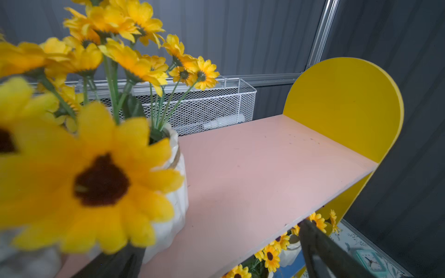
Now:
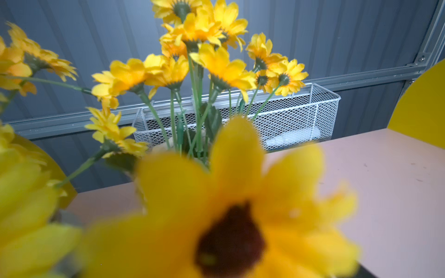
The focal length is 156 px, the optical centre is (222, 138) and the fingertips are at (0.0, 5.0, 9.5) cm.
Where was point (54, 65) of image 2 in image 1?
out of view
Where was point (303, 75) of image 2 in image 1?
[215, 73]
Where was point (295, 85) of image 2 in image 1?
[211, 81]
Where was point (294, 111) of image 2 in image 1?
[223, 99]
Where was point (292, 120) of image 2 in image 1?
[222, 106]
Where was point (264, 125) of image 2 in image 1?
[201, 110]
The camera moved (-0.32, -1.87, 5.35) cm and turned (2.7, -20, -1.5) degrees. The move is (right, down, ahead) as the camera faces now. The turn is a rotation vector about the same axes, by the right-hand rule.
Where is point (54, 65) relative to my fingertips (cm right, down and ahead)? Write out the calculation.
Same point in image 1: out of view, so can't triangulate
Depth by eye ≈ 11.0 cm
Right of the camera ≈ -11.9 cm
Down from the camera ≈ -4.9 cm
From the fingertips = (right, down, depth) - fingertips = (-11.9, -4.9, 11.0) - (0.0, 5.0, 9.5) = (-11.9, -9.9, 1.5) cm
If I closed now, would that point be between the fingertips? no
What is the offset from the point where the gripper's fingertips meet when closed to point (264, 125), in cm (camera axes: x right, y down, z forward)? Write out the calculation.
Same point in image 1: (201, 110)
Lens distortion: small
With the camera's turn undone = (201, 110) rotated by (-2.7, 20, 1.5) degrees = (257, 117)
Shift in y = 117 - 125 = -8 px, too small to triangulate
Depth by eye ≈ 31.5 cm
Right of the camera = (x - centre x) × depth / focal length = (264 - 222) × 31.5 / 156 = 8.5 cm
Down from the camera = (y - centre y) × depth / focal length = (125 - 138) × 31.5 / 156 = -2.6 cm
From the fingertips = (right, down, depth) - fingertips = (8.5, -2.6, 31.5) - (0.0, 5.0, 9.5) = (8.5, -7.6, 22.0) cm
If I closed now, would that point be between the fingertips? no
